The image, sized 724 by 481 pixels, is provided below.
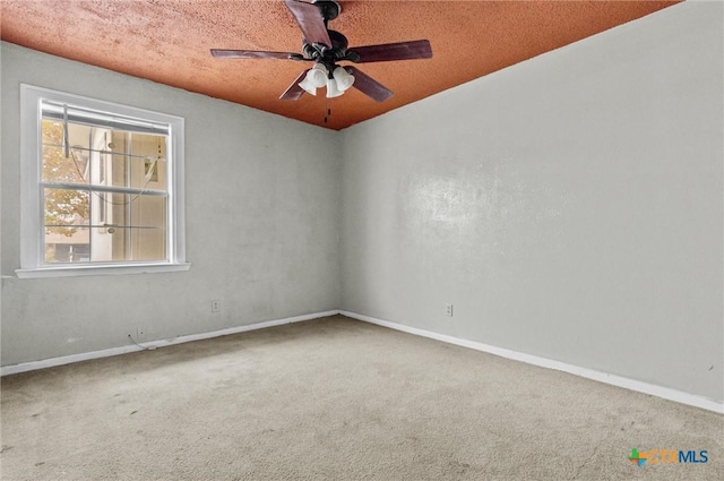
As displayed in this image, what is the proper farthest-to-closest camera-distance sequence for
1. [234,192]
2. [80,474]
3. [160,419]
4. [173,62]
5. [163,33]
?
1. [234,192]
2. [173,62]
3. [163,33]
4. [160,419]
5. [80,474]

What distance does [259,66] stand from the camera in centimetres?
324

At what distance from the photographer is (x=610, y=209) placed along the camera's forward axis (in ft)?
8.91

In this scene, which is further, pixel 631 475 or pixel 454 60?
pixel 454 60

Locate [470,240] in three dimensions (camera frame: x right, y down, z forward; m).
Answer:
(1.08, 0.00, 3.64)

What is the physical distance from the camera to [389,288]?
4488 mm

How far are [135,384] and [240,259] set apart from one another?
5.92 ft

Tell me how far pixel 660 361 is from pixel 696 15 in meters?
2.30

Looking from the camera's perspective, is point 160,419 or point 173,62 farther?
point 173,62

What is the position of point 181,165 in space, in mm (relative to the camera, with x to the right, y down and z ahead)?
(-1886, -781, 3801)

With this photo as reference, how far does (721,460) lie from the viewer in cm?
177

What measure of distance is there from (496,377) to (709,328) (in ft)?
4.51

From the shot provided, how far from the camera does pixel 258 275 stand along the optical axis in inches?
174

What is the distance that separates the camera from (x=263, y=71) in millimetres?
3352

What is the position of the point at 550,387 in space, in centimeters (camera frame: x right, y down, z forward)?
(136, 106, 262)

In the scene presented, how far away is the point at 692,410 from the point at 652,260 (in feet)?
3.13

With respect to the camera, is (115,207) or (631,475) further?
(115,207)

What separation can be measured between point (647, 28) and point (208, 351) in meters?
4.42

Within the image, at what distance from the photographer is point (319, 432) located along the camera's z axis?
202cm

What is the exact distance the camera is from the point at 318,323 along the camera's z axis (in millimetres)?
4672

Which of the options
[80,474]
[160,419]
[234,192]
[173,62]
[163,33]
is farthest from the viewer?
[234,192]

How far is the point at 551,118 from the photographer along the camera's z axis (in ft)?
9.98

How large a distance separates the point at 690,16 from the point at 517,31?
1056mm
